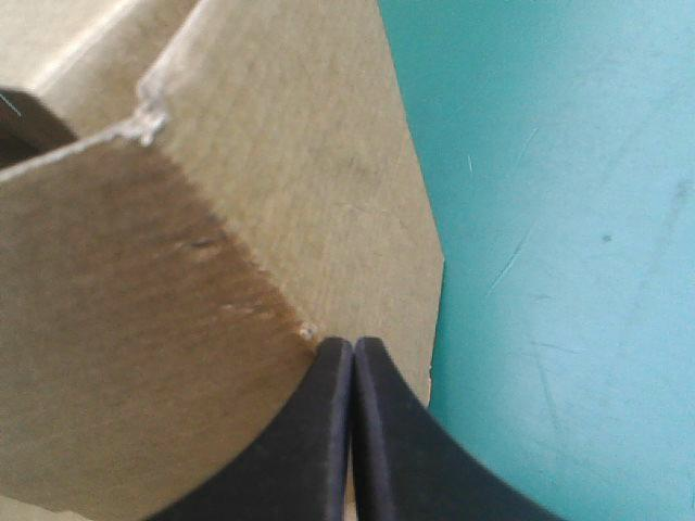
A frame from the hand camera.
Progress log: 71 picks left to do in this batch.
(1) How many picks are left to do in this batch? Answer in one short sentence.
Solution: There are 71 picks left to do in this batch.
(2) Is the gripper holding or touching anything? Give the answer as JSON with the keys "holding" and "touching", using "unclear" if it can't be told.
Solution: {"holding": null, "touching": "unclear"}
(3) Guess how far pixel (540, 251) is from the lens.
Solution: 0.25 m
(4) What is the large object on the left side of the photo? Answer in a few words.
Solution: A cardboard box
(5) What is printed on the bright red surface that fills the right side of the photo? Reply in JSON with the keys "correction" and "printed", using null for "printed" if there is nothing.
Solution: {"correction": "The surface on the right is teal, not red, and it shows scuffs and marks but no visible print.", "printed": null}
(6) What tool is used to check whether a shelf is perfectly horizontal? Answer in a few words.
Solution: A spirit level
